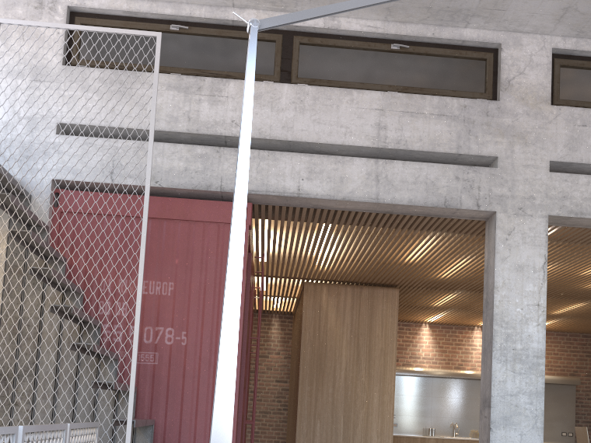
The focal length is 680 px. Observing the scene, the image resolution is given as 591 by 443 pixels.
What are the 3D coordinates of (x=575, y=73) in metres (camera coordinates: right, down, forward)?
(2.88, -1.50, 7.41)

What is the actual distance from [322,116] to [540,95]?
2.23 metres

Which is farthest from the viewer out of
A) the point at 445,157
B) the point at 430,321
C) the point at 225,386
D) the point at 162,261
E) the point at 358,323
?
the point at 430,321

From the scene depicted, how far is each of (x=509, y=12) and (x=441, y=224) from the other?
2.11m

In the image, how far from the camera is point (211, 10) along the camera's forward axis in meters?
7.28

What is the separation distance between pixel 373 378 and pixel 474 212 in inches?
162

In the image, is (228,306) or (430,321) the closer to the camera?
(228,306)

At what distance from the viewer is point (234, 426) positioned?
20.5 ft

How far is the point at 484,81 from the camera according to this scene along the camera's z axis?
24.1ft

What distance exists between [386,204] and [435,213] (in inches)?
21.9

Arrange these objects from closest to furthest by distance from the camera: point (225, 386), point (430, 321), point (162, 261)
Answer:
point (225, 386), point (162, 261), point (430, 321)

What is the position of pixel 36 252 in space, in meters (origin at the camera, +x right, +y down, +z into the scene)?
(-2.32, 0.28, 6.22)

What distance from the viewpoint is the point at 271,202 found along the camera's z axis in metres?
7.01

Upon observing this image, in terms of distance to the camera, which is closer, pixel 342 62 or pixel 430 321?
pixel 342 62

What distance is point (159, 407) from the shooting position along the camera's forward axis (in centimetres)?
628

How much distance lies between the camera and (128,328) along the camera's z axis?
6.48m

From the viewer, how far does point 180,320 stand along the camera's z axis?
653 centimetres

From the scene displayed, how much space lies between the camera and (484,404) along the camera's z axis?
6.50 metres

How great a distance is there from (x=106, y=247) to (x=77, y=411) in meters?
1.60

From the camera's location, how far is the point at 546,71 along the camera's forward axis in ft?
23.9

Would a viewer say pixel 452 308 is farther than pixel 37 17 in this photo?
Yes

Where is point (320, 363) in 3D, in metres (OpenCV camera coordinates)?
(0.38, 2.14, 10.20)

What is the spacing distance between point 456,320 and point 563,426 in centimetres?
317
